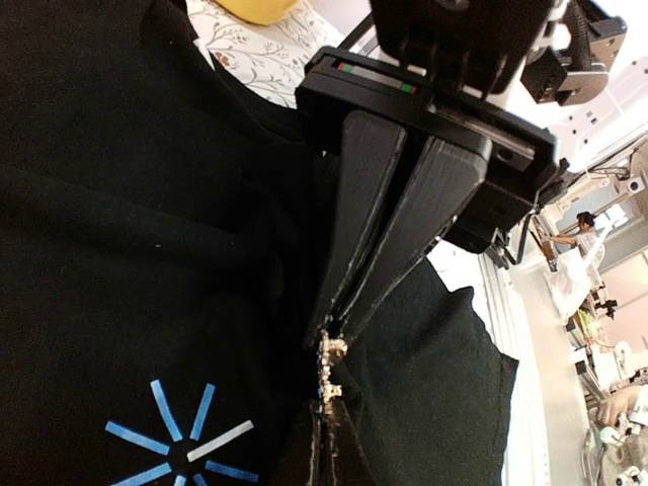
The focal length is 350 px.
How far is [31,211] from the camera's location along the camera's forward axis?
0.083 metres

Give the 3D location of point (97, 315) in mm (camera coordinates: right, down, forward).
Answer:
(-69, 24, 90)

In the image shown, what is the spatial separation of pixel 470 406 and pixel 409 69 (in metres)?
0.215

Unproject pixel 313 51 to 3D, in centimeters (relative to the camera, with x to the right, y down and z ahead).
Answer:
(-0.8, -19.5, 32.3)

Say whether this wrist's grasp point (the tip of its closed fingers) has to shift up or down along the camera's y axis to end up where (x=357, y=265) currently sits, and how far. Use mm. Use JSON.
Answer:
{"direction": "up", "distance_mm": 43}

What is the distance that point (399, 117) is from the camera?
0.104 meters

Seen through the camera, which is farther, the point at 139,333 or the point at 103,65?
the point at 103,65

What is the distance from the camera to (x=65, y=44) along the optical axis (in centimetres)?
11.6

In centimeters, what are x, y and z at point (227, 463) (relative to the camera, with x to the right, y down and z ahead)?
(-3.1, 7.4, 9.5)

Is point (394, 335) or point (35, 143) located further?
point (394, 335)

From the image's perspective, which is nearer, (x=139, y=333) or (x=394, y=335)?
(x=139, y=333)

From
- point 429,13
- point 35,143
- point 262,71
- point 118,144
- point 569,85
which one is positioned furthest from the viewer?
point 262,71

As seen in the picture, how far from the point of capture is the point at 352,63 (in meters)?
0.116

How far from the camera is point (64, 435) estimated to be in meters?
0.066

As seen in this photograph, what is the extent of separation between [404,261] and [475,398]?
0.602ft

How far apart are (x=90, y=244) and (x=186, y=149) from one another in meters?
0.064

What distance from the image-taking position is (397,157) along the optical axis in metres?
0.103

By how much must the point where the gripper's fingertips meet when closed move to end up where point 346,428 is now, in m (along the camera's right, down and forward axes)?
(0.006, -0.006, -0.019)

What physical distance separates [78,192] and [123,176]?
0.021 metres

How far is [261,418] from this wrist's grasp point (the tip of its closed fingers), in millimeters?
31

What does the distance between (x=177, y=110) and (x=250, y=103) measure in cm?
5.8

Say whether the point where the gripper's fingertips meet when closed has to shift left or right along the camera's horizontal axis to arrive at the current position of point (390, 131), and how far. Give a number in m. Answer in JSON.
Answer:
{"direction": "right", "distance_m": 0.021}

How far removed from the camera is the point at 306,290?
14.8cm

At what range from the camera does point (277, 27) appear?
0.295m

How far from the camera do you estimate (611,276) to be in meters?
2.115

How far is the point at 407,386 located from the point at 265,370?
0.296 feet

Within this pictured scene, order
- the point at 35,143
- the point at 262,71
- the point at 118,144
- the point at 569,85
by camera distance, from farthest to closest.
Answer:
the point at 262,71 > the point at 569,85 > the point at 118,144 > the point at 35,143
